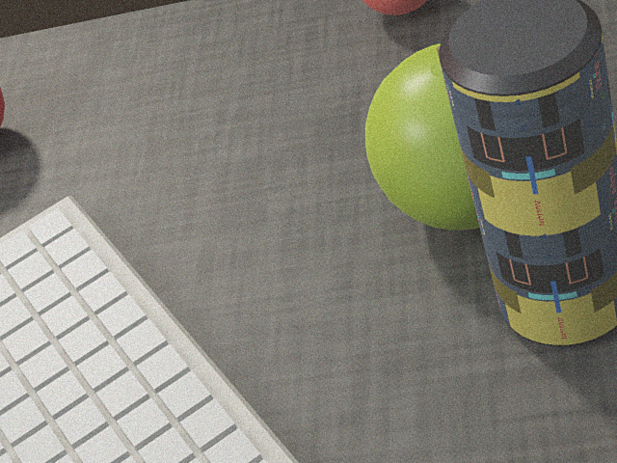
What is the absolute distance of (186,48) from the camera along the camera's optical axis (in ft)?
2.33

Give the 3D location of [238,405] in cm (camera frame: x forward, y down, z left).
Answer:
(50.9, 6.7, 2.7)

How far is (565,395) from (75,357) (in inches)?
7.81

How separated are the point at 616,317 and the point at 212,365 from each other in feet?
0.52

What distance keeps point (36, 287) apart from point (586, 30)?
276 mm

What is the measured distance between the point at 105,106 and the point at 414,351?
250 mm

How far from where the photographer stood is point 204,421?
50.4 centimetres

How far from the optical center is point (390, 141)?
524 millimetres

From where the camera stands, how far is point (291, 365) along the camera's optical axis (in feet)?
1.75

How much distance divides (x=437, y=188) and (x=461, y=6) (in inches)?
7.20

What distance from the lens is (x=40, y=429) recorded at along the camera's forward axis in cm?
52.2

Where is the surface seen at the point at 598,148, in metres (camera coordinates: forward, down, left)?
(0.441, -0.028, -0.096)

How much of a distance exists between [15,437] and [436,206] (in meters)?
0.19

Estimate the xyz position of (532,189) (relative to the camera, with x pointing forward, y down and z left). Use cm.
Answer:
(44.3, -1.4, -7.5)

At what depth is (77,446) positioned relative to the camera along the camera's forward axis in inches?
20.28

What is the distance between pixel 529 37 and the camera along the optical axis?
42.6 centimetres

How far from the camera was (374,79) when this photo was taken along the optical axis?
64.9 centimetres

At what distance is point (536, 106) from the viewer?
16.45 inches
